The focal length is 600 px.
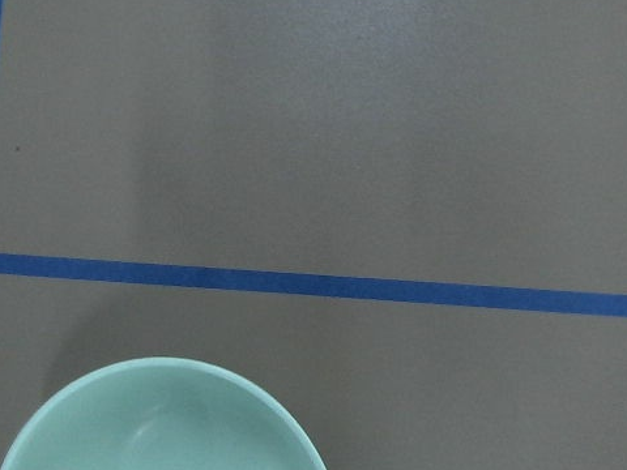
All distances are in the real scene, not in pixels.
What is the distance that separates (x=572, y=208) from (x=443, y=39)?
0.098 m

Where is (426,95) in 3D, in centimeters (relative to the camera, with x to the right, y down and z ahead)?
(5.2, -6.5, 28.2)

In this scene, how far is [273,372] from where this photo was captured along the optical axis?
276 millimetres

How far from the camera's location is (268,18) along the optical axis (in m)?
0.284

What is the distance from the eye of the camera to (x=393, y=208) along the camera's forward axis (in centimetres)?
28.0

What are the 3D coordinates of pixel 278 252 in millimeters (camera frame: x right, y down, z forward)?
(-16, 8, 279)

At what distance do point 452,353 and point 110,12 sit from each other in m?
0.227

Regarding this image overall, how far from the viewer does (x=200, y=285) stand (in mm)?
278

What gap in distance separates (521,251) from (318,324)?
9.9 centimetres

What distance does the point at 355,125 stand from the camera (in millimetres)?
281

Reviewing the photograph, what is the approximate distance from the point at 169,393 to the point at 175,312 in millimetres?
38

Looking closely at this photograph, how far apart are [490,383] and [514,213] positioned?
0.078m

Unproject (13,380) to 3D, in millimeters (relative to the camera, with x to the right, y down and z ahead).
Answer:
(-140, 68, 277)

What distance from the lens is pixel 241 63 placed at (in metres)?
0.283

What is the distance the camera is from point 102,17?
0.284 meters

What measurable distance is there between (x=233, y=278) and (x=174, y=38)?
4.63 inches

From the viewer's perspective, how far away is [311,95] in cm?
28.2

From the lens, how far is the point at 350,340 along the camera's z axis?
277 millimetres
